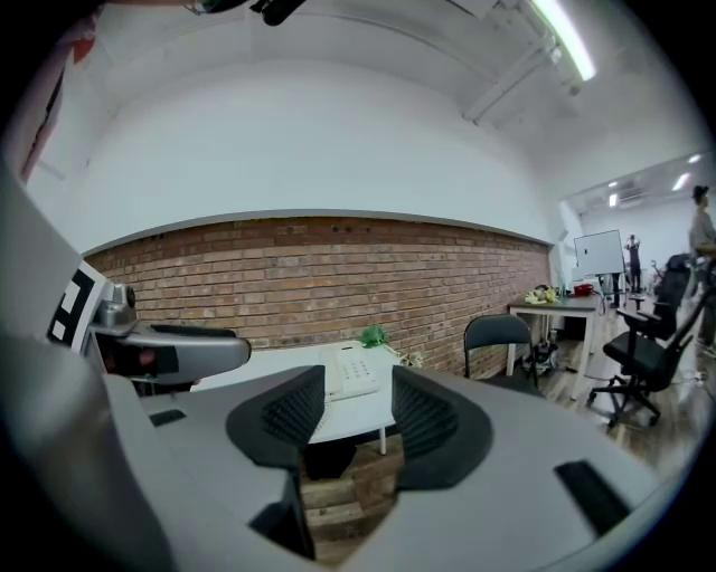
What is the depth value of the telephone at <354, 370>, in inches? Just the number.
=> 18.1
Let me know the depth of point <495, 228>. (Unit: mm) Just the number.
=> 1104
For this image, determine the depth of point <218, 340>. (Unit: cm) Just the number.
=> 9.7
